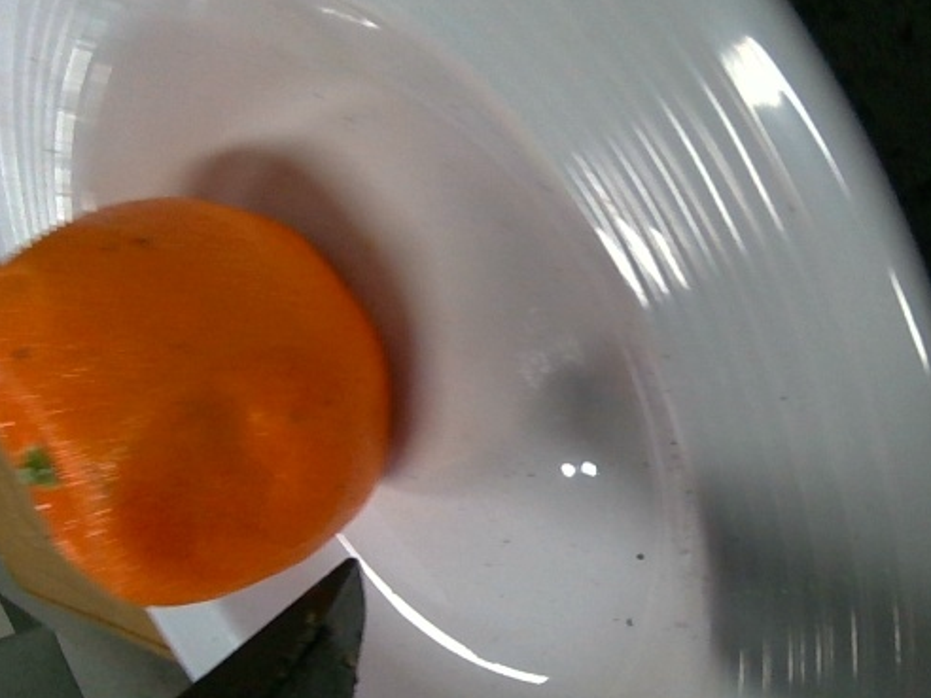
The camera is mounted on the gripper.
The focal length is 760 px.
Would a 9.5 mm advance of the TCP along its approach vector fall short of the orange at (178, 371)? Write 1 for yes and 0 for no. 1
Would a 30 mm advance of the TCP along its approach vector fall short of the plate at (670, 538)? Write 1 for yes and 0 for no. 0
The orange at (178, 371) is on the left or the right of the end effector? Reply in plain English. To reach the orange at (178, 371), the hand has to go left.
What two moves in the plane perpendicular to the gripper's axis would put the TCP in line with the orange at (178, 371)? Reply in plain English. To line the gripper up with the orange at (178, 371) in its own frame, it should move 64 mm left and 20 mm up.
